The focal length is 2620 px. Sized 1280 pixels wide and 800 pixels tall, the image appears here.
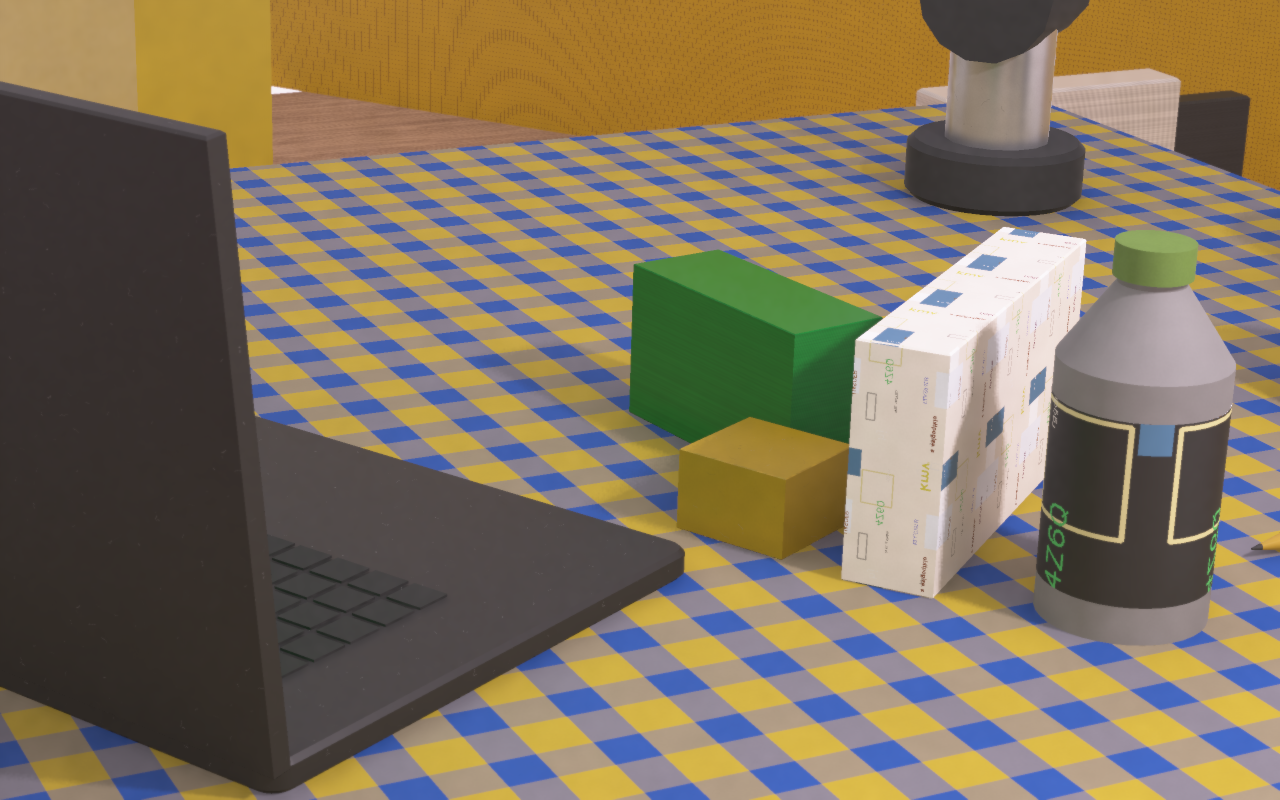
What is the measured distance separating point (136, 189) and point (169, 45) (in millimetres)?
1267

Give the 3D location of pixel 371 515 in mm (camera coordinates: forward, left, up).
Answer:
(1039, 107, -46)

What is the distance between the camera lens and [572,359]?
4.150 feet

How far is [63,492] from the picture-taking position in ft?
2.78

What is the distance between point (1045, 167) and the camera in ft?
5.00

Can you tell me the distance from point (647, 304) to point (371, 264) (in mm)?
279

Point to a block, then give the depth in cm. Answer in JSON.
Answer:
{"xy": [739, 348], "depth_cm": 111.7}

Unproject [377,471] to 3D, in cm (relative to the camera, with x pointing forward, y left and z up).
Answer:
(108.5, 10.9, -3.0)

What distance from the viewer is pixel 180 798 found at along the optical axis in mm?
841

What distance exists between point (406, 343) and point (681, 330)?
186 mm

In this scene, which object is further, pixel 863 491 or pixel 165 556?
pixel 863 491

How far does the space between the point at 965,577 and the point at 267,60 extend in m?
1.15

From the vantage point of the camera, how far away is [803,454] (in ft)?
3.46

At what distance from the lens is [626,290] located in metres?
1.37

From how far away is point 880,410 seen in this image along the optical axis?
39.09 inches

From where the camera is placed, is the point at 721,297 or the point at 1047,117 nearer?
the point at 721,297

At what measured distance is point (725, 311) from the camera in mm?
1121

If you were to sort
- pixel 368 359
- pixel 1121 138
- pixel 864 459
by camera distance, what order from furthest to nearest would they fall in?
pixel 1121 138 → pixel 368 359 → pixel 864 459
